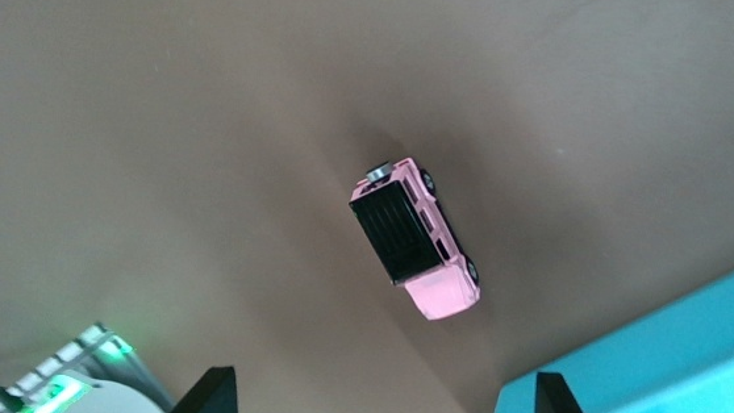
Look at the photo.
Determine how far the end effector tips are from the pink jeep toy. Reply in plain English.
The gap is 19.4 cm.

